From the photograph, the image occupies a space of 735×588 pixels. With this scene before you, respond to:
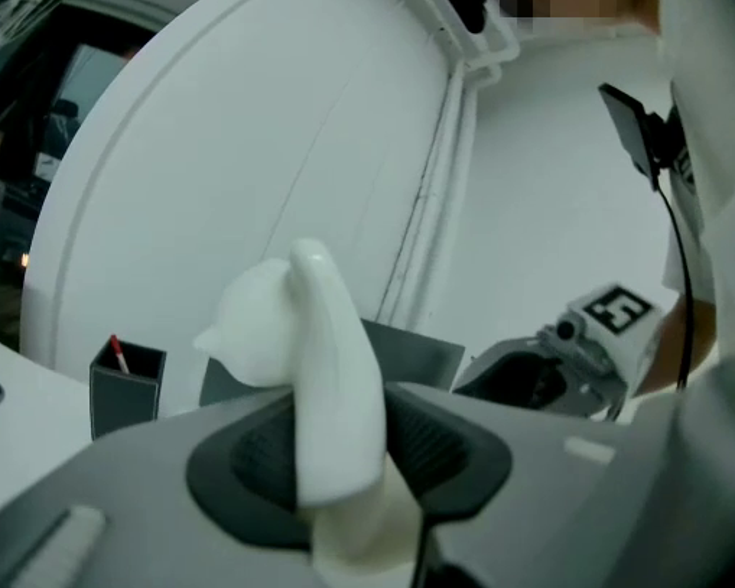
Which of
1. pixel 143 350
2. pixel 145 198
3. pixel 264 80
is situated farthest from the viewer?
pixel 264 80

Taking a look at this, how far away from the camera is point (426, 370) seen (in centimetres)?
65.8

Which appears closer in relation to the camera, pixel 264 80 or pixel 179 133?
pixel 179 133

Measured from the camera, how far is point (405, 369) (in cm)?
58.4

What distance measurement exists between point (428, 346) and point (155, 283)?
28.72 inches

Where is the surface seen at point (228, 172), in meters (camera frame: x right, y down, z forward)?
(-0.333, -0.296, 0.417)

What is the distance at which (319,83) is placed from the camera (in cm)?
50.1

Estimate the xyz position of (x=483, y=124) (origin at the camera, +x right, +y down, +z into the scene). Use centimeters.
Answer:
(82.8, -113.0, 117.4)

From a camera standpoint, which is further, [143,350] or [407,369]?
[407,369]

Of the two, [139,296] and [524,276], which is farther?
[524,276]

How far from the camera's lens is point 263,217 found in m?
0.506

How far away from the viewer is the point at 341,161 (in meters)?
0.626

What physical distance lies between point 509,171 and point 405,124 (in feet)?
2.240

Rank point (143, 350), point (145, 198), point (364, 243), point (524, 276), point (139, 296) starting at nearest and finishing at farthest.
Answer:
point (143, 350), point (145, 198), point (139, 296), point (364, 243), point (524, 276)

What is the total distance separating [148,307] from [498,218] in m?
1.421

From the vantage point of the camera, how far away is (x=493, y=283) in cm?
96.9

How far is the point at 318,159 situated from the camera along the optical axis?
0.571m

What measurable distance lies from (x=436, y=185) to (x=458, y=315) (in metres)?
0.601

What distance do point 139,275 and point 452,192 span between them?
4.098ft

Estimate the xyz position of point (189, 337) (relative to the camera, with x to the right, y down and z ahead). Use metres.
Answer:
(-0.438, 0.117, 0.436)

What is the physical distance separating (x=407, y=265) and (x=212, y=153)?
0.713 metres

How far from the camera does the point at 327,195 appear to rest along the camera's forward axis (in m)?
0.620

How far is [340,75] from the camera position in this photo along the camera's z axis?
0.538 meters
